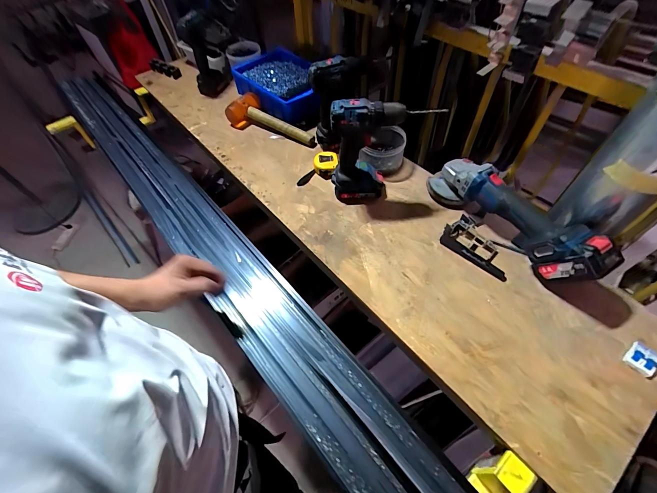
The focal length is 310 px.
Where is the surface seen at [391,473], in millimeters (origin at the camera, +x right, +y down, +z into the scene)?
(87, 313, 431)

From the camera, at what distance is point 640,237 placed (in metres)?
0.724

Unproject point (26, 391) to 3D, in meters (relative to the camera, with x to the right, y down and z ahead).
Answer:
(-0.176, 0.085, 0.182)

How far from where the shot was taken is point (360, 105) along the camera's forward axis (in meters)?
0.585

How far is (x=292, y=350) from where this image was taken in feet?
1.763

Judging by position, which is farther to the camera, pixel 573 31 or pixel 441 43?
pixel 441 43

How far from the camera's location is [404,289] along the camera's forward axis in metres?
0.607

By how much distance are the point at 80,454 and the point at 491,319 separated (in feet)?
1.919

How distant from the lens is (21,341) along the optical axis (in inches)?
7.97

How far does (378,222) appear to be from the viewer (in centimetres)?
71.2

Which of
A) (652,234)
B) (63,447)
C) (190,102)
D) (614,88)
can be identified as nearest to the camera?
(63,447)

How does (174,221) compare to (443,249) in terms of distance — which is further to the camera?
(174,221)

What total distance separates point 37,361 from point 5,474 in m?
0.068

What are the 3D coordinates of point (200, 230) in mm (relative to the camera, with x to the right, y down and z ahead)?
(-291, -36, 711)

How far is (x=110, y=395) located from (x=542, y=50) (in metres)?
0.837

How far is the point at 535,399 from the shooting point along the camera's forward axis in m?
0.494

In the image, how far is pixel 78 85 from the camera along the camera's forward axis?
3.850ft

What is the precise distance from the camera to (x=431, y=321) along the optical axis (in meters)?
0.569

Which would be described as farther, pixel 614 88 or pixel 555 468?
pixel 614 88

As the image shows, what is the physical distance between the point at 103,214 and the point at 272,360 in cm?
232.9

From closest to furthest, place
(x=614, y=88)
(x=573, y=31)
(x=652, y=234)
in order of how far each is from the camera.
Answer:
(x=573, y=31) < (x=614, y=88) < (x=652, y=234)

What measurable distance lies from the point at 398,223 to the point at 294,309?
0.305 m

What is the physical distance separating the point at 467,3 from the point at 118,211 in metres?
2.371
